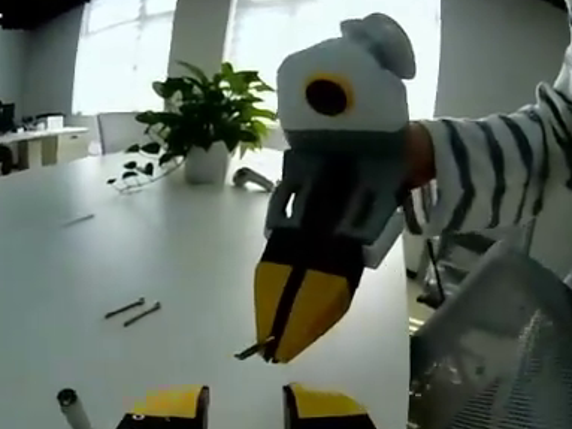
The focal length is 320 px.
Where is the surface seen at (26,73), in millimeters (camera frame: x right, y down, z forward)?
(-4029, -2468, 3426)

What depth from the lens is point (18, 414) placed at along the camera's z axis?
134 millimetres

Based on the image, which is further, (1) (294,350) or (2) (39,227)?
(2) (39,227)

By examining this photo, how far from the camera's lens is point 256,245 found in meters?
0.524

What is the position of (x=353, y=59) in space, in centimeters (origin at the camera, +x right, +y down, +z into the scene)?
(3.7, -8.1, 14.8)

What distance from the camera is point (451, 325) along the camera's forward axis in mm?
305

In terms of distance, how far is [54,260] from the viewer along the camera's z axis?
349 mm

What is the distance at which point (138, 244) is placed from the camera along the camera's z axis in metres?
0.450

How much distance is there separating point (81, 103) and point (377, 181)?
429.1 cm

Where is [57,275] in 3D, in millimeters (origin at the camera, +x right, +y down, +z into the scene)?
(-291, 73, 321)

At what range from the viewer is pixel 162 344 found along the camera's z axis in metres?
0.261

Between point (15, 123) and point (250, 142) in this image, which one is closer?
point (250, 142)

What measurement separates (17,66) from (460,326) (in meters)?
5.841

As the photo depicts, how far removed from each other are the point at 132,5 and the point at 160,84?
3.163 m

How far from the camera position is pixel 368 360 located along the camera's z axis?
0.294 meters

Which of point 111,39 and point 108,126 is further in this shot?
point 111,39

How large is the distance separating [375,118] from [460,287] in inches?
10.16

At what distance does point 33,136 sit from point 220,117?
2644 millimetres

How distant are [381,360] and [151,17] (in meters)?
3.684

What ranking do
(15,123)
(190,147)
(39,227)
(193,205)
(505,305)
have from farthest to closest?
(15,123), (190,147), (193,205), (39,227), (505,305)

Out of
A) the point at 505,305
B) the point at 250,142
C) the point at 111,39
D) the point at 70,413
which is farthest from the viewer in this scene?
the point at 111,39

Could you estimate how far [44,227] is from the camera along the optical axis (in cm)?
43.9

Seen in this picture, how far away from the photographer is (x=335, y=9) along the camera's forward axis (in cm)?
217.9
